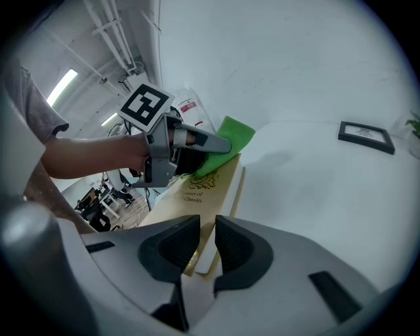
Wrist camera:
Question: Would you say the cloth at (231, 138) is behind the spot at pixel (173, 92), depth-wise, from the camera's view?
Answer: no

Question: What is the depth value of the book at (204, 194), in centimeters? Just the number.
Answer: 14.8

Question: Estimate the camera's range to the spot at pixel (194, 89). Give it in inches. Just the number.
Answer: 35.2

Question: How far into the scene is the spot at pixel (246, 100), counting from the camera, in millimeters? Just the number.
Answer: 472

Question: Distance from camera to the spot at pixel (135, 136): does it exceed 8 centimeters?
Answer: yes

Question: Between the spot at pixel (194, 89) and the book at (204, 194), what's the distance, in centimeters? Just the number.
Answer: 113.2

